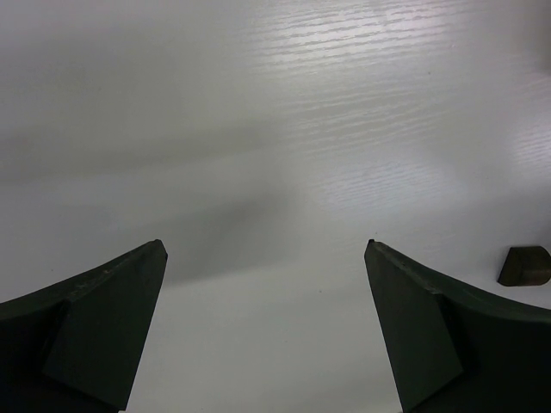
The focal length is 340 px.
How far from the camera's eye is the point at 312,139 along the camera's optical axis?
0.681 feet

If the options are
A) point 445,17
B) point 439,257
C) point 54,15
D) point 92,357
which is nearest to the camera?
point 92,357

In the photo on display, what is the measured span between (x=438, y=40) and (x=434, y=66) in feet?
0.048

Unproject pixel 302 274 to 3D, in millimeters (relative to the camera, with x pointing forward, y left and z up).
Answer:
(247, -17, -49)

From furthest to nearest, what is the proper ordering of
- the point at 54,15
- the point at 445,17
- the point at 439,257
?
1. the point at 439,257
2. the point at 445,17
3. the point at 54,15

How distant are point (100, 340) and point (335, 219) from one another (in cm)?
16.6

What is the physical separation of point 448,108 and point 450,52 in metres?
0.033

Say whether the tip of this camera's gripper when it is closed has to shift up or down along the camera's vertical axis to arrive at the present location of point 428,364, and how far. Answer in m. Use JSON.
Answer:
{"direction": "down", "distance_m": 0.024}

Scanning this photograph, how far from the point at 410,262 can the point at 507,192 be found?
0.186 m

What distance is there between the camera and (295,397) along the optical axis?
300 mm

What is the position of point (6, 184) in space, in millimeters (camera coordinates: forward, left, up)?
(189, 154, 13)

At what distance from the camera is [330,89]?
0.646ft

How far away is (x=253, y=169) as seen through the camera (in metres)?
0.209

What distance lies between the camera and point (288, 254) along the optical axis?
9.37 inches

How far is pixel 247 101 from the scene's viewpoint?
192 millimetres

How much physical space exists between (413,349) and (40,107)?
206 millimetres

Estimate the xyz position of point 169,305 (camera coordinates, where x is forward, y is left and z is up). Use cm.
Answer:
(23.9, 7.8, -7.0)

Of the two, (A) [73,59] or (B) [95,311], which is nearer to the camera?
(B) [95,311]

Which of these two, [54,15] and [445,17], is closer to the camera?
[54,15]

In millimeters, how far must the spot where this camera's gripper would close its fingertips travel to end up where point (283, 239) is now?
84

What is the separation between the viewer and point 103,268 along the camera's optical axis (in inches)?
4.28

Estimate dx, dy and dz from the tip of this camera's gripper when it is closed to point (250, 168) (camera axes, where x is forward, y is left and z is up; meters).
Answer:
(0.059, 0.010, 0.042)

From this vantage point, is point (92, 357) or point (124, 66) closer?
point (92, 357)

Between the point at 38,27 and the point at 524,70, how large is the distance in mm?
277

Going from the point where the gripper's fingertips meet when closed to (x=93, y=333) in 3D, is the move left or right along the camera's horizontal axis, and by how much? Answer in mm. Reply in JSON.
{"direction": "left", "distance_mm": 45}

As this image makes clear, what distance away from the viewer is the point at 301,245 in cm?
23.7

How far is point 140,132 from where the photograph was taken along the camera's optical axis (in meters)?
0.190
